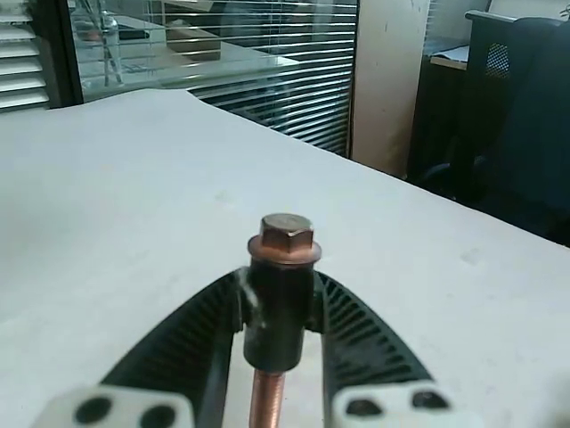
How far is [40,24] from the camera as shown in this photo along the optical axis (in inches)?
22.73

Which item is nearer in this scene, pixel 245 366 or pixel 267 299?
pixel 267 299

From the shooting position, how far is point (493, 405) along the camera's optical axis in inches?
9.44

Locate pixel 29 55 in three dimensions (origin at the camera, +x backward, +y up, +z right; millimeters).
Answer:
(-589, 233, -388)

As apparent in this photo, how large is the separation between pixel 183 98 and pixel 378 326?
0.707 m

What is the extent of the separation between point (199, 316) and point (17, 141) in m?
0.525

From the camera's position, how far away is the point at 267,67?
0.957 m

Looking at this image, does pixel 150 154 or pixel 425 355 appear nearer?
pixel 425 355

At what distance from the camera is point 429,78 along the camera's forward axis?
1.436 metres

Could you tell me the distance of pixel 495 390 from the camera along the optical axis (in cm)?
24.9

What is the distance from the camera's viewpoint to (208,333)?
0.100m

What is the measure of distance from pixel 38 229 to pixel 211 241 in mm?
149

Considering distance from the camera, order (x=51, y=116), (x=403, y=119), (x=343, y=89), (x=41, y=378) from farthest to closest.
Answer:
1. (x=403, y=119)
2. (x=343, y=89)
3. (x=51, y=116)
4. (x=41, y=378)

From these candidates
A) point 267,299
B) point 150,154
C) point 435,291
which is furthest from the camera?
point 150,154

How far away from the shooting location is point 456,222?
16.77 inches

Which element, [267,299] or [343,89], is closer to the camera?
[267,299]

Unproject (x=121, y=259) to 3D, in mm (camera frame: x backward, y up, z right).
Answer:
(-325, -37, -139)

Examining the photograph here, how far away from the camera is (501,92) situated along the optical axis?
47.6cm

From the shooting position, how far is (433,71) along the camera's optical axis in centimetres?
141.9

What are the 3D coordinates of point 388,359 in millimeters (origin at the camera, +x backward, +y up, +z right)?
(-92, -33, 22)

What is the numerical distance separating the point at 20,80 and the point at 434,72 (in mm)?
1255

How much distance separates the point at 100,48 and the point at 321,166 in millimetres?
459

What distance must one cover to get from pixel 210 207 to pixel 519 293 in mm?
290
